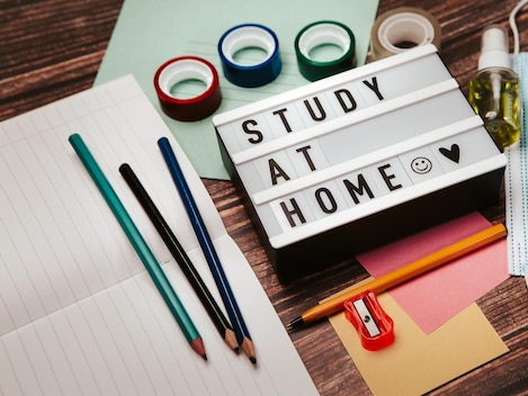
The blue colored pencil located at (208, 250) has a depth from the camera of 63 cm.
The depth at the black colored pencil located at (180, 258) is 63 cm.
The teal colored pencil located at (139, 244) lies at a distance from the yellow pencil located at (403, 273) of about 16 cm.
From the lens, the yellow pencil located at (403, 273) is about 64 cm away.
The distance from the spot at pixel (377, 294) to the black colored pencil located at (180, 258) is 12 cm.
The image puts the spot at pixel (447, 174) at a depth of 63 cm.
